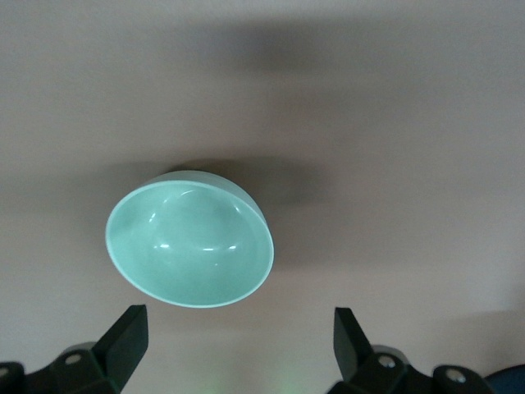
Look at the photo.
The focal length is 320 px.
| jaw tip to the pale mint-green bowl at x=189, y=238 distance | 6.2 inches |
